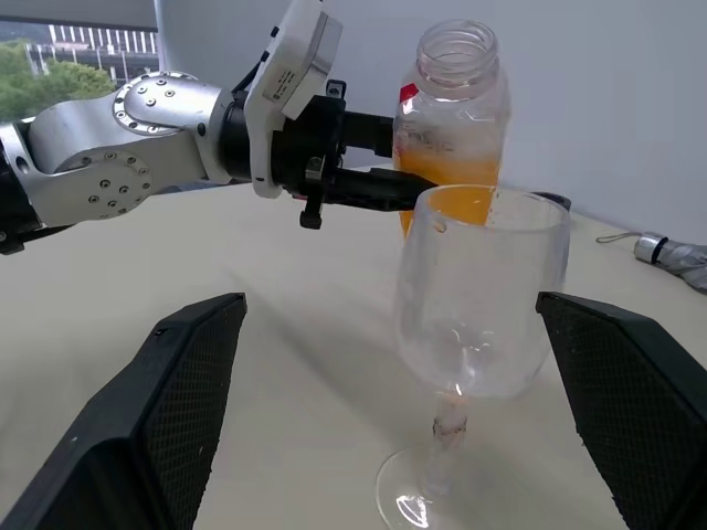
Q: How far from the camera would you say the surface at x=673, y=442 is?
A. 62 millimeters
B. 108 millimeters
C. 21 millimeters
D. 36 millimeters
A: A
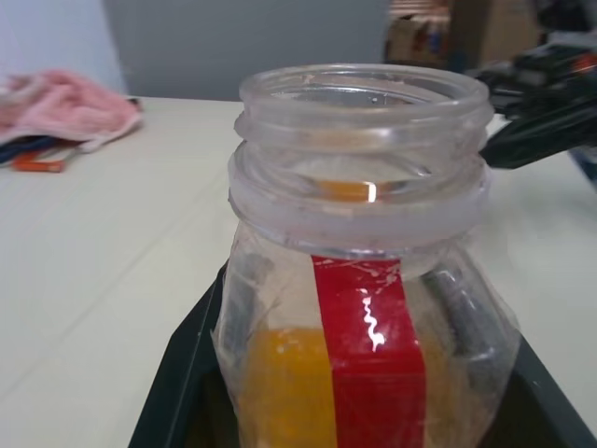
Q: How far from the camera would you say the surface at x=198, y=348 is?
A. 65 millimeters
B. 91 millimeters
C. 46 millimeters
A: A
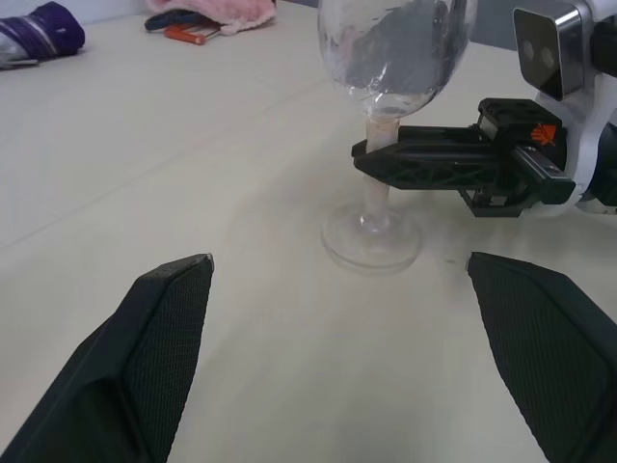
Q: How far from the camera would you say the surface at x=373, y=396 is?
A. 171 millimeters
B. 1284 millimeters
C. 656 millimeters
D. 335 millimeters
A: A
